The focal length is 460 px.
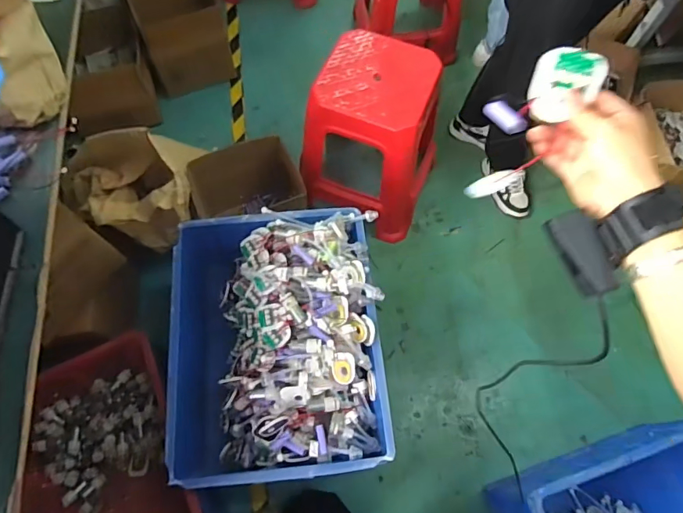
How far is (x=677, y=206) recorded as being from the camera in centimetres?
33.7

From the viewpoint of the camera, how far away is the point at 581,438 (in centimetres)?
133.8

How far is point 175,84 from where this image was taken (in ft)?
5.899

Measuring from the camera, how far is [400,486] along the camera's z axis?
128.1 cm

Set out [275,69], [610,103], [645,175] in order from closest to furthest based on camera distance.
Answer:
[645,175] → [610,103] → [275,69]

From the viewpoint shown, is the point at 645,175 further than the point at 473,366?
No

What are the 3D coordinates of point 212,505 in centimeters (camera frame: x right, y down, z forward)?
(-28.4, 54.6, 101.4)

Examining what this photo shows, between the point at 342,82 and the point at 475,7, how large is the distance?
2.963ft

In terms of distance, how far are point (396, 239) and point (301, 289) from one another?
0.675 meters

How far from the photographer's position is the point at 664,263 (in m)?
0.339

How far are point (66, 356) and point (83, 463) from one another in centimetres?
28.0

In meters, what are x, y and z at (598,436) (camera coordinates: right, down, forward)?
(0.740, 0.518, 1.330)

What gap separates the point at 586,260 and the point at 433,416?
108.3cm

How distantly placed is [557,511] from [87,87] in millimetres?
1874

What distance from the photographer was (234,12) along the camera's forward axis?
6.710 ft

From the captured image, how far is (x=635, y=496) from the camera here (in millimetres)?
1266

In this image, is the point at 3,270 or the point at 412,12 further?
the point at 412,12

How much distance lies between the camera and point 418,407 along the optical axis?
4.434 feet

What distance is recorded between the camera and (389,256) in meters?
1.518

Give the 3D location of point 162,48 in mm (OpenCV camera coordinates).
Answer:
(-665, -776, 1723)

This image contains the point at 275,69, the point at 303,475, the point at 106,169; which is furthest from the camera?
the point at 275,69

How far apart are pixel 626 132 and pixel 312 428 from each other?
72.4 cm

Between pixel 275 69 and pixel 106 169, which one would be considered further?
pixel 275 69
